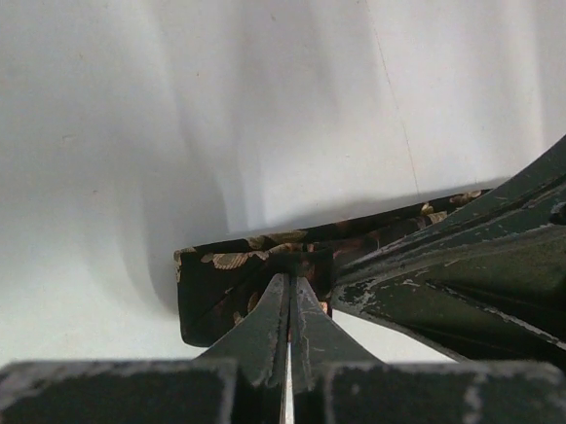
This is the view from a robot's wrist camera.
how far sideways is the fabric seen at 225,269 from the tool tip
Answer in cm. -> Left 2.3 cm.
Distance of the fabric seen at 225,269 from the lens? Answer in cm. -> Roughly 15.0 cm.
